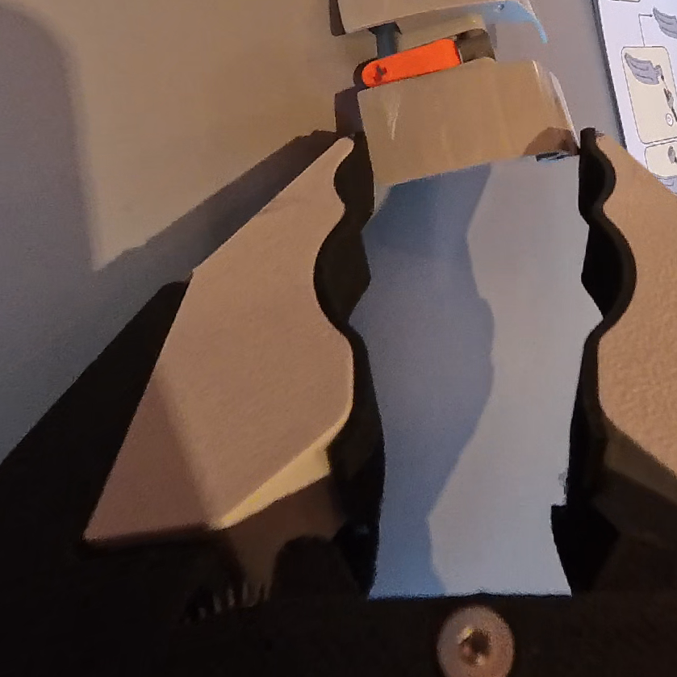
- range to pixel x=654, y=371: 75 millimeters
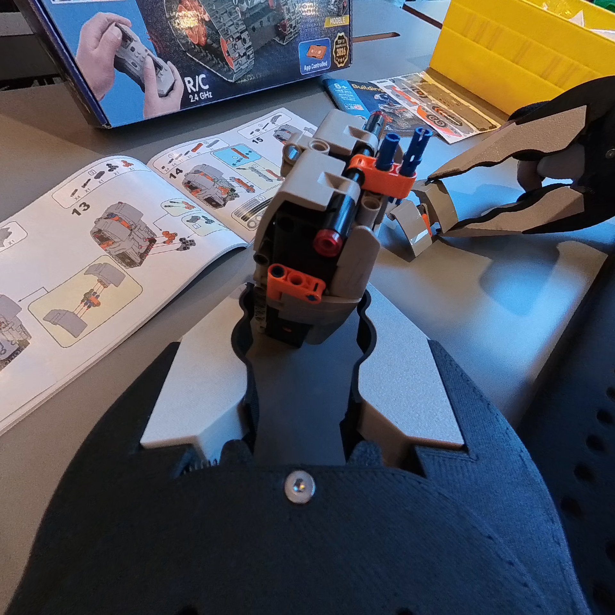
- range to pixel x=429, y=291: 212 millimeters
